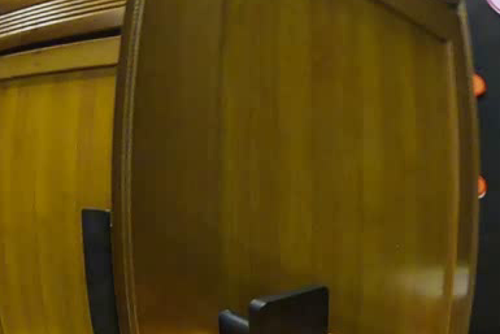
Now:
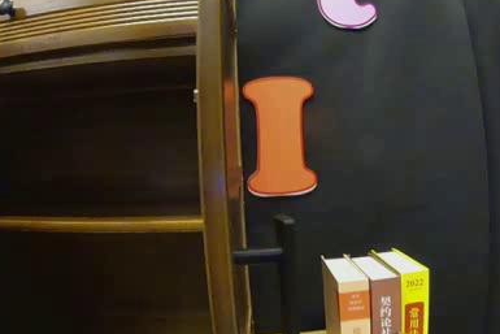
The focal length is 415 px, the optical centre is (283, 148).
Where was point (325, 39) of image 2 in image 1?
[492, 31]
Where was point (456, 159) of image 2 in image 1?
out of view
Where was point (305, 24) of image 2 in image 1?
[473, 13]
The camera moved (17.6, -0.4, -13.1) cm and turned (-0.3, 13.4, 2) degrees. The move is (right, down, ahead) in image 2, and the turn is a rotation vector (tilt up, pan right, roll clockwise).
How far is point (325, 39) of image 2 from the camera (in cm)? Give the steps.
Match in image 1: (492, 31)
Lens distortion: too large to triangulate
Depth: about 113.7 cm
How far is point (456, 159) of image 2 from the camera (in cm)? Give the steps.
Match in image 1: out of view, so can't triangulate
Depth: about 110.4 cm
